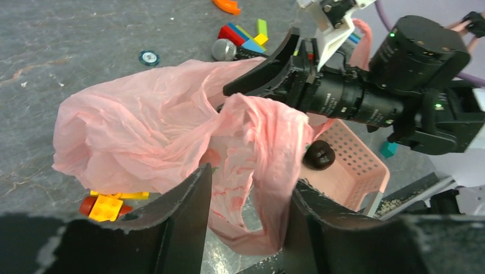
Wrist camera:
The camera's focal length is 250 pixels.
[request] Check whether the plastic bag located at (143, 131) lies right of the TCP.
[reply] No
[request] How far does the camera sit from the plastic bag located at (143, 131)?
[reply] 9.1 inches
